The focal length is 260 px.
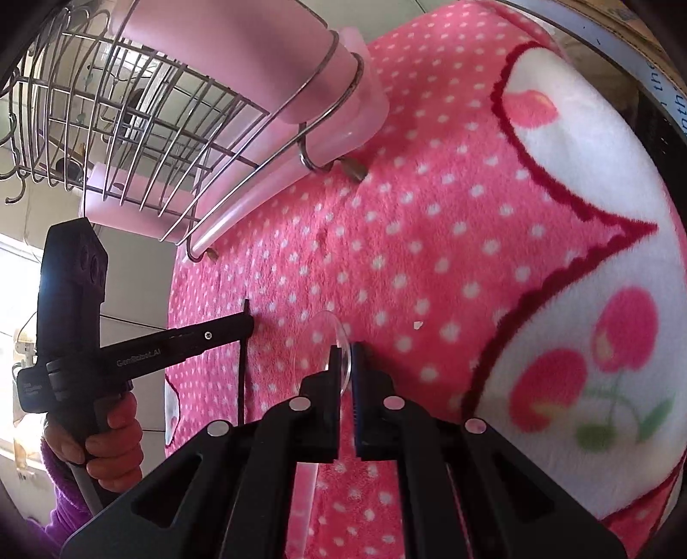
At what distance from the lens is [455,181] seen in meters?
0.111

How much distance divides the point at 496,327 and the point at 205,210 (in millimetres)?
246

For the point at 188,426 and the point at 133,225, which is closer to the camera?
the point at 133,225

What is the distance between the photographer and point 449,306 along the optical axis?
0.329 feet

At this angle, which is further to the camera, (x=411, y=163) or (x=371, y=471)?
(x=411, y=163)

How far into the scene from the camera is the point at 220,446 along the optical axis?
0.057 metres

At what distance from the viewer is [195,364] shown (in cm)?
24.9

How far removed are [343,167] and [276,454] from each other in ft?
0.510

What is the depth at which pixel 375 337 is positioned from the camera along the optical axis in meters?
0.120

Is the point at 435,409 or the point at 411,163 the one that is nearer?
the point at 435,409

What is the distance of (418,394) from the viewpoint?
0.100 metres

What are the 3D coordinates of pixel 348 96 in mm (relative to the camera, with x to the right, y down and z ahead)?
(2, -95, 110)

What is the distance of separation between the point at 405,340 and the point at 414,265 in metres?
0.033

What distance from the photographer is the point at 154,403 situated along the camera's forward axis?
676mm

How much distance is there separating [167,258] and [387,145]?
1.020 metres

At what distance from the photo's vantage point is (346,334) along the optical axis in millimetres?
131

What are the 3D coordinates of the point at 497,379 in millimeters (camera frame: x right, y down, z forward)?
(56, 35, 81)
